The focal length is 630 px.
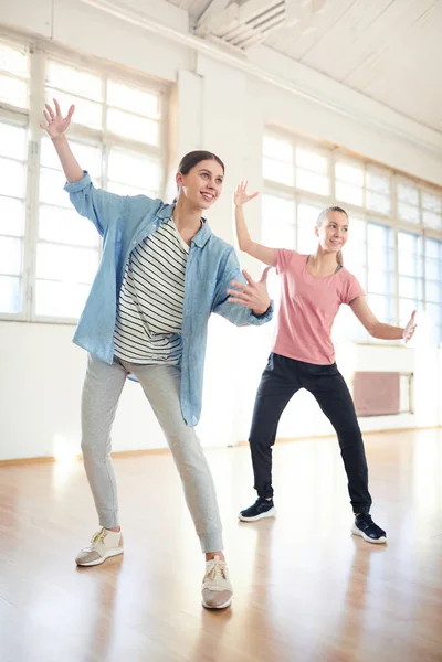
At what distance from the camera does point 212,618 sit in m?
1.63

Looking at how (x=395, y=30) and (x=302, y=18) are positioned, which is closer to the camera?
(x=302, y=18)

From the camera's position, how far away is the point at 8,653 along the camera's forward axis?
4.51 feet

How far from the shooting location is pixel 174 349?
6.40ft

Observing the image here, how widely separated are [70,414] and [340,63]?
4.47m

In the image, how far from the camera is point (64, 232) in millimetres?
4734

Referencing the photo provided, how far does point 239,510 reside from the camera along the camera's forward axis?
117 inches

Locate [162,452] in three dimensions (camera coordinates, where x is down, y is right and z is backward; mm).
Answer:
(948, -450, -4879)

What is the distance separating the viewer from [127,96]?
16.9 ft

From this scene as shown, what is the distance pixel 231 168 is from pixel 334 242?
301cm

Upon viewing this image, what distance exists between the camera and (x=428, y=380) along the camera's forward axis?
7.68 m

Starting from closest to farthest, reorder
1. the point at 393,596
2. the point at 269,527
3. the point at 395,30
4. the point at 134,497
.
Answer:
the point at 393,596, the point at 269,527, the point at 134,497, the point at 395,30

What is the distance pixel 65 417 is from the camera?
4504mm

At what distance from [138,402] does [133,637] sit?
135 inches

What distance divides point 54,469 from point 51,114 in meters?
2.65

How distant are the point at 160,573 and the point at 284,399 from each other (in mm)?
1000

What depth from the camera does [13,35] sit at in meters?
4.52

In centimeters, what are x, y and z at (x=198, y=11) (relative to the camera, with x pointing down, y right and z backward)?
(-269, -19, -528)

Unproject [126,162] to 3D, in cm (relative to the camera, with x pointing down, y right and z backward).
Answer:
(-137, -77, -511)

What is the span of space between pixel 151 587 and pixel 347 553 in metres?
0.80

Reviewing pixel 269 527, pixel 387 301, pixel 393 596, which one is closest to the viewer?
pixel 393 596

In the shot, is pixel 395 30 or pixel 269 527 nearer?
pixel 269 527

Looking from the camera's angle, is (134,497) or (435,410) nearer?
(134,497)
